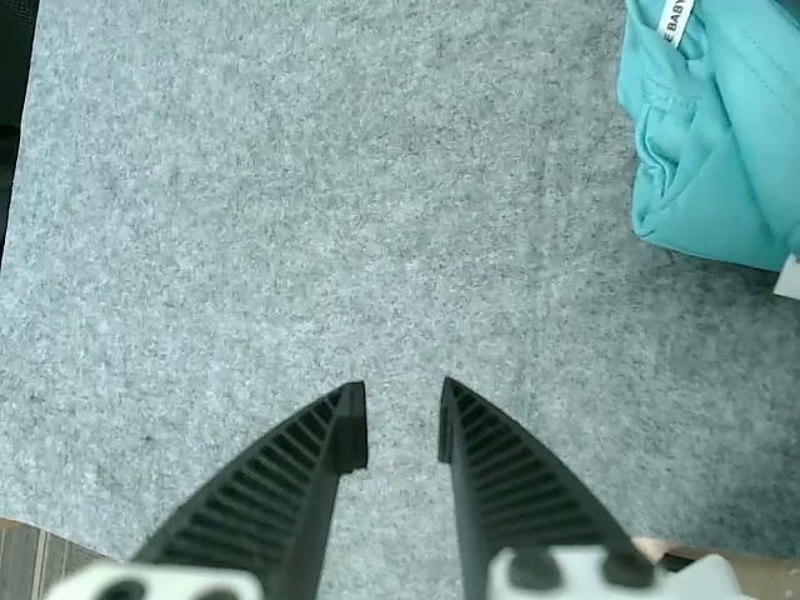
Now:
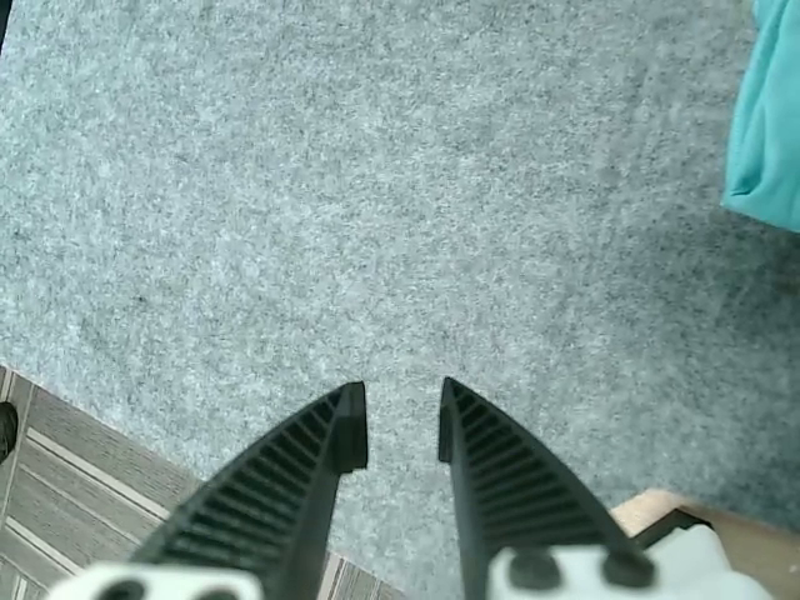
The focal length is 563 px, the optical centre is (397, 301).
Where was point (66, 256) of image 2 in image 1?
[78, 410]
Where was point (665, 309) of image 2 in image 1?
[608, 366]
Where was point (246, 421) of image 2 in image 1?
hidden
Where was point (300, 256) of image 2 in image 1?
[283, 374]
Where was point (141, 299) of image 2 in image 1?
[148, 438]
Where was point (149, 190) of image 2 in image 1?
[144, 338]
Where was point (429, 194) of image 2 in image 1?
[385, 298]
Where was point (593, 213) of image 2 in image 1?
[527, 291]
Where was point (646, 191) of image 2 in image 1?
[568, 265]
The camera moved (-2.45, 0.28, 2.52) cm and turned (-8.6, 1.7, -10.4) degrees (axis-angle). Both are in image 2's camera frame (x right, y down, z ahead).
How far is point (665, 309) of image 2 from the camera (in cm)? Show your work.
Match in image 1: (608, 366)
Lens distortion: small
With the camera's turn undone = (608, 366) rotated by (8.6, -1.7, 10.4) degrees = (580, 316)
Disparity in x = 580 - 665 = -85 px
Pixels from centre = 580 - 397 = 183 px
Depth = (focal length * move right - pixels from centre * move ahead) / disparity = (563 * (-2.45) - 183 * 2.52) / (-85) = (-1379.35 - 461.16) / (-85) = -1840.51 / (-85) = 21.7 cm
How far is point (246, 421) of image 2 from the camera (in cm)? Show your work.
Match in image 1: hidden, so can't triangulate
Depth ~ 29.0 cm
